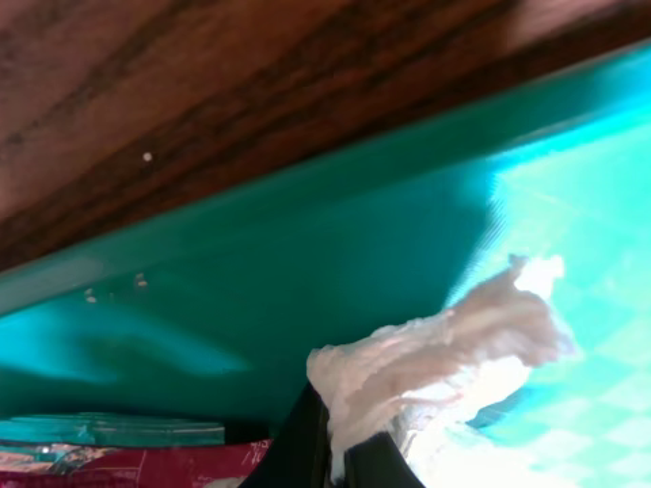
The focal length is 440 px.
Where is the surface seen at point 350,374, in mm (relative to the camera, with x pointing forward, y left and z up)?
(85, -5, -25)

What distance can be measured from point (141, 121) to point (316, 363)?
0.055 m

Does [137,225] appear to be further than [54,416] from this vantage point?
No

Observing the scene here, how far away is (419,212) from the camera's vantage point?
0.070 meters

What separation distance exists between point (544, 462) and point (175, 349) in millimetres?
106

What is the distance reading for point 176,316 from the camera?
89 mm

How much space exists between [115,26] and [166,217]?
0.093 ft

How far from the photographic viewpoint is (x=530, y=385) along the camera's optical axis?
3.94 inches

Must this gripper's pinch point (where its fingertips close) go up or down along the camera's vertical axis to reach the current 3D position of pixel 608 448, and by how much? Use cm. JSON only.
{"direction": "down", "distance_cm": 2.2}

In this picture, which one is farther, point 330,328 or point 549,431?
point 549,431

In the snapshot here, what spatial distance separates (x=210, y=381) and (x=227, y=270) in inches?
1.40

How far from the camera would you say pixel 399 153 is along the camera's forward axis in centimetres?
6.4

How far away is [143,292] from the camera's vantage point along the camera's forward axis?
0.279ft

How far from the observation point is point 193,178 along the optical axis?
70mm

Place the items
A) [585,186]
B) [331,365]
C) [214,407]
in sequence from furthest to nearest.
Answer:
[214,407] → [331,365] → [585,186]

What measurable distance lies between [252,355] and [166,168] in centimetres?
4.5

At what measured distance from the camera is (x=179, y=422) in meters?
0.111

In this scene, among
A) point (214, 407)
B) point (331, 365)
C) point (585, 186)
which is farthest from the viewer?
point (214, 407)

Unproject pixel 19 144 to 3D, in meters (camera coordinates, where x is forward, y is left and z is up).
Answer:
(0.068, 0.047, 0.015)

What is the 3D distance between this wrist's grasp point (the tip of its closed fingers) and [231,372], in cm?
2.4

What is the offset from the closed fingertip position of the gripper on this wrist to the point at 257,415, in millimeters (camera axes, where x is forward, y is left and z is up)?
(14, 18, -8)

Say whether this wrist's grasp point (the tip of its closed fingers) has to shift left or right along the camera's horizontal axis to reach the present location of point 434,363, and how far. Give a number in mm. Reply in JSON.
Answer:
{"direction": "right", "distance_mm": 20}

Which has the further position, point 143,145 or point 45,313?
point 45,313

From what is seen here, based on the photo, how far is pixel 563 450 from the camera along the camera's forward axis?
4.65 inches

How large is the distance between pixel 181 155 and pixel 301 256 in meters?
0.026

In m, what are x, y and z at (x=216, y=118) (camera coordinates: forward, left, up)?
(0.063, 0.016, 0.018)

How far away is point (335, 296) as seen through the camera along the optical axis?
8.2 cm
